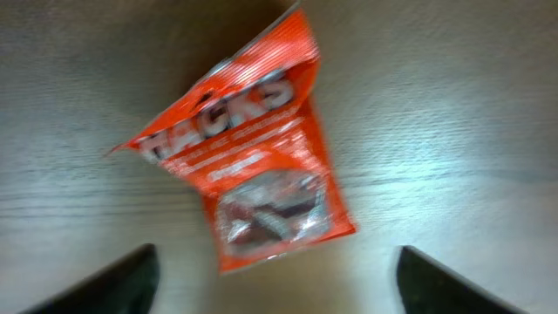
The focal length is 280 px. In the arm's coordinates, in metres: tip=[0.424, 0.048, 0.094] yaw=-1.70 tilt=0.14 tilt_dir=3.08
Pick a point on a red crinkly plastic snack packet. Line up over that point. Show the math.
Red crinkly plastic snack packet: pixel (235, 139)
Going straight down, the gripper lands at: (275, 125)
Gap right in the picture: about -0.021 m
Gap up in the picture: about 0.008 m, ignoring height (the point only appears below the landing spot because of the viewpoint)
Picture right, in the arm's axes = (cos(yaw), sin(yaw)) = (cos(-1.70), sin(-1.70)) = (-0.129, -0.992)
Picture up, in the arm's axes = (-sin(yaw), cos(yaw)) = (0.992, -0.129)
Move = gap right * picture right + gap up * picture up = -0.021 * (-0.129, -0.992) + 0.008 * (0.992, -0.129) = (0.011, 0.020) m
New position = tip + move = (0.424, 0.048) + (0.011, 0.020) = (0.435, 0.068) m
Length of the move = sqrt(0.011^2 + 0.020^2) = 0.023 m
Lined up before the move (within 0.02 m)? 0.023 >= 0.02, so no
